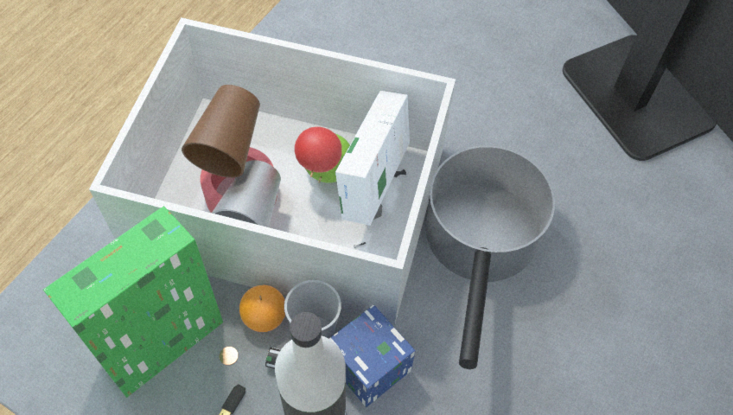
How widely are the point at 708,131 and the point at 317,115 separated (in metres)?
0.615

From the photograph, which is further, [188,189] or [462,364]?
[188,189]

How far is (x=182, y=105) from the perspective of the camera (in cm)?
119.8

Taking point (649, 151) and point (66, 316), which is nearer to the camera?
point (66, 316)

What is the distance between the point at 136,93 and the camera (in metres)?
2.389

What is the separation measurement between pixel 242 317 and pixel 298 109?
35.2cm

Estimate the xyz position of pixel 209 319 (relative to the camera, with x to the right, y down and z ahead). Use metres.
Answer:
(-0.205, 0.147, 1.045)

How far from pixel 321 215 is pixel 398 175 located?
0.445ft

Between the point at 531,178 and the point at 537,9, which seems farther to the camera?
the point at 537,9

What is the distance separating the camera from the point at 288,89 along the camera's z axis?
1.195m

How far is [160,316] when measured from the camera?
0.943 meters

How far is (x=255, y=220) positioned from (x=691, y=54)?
0.660 metres

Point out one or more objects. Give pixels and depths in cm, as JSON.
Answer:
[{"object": "bottle", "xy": [310, 371], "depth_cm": 81.3}]

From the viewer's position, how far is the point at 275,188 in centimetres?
108.6

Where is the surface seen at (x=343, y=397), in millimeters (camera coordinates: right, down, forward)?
(-26, 216, 910)

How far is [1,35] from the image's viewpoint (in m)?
2.494

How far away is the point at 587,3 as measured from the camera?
4.605 feet

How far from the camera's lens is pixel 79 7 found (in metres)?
2.563
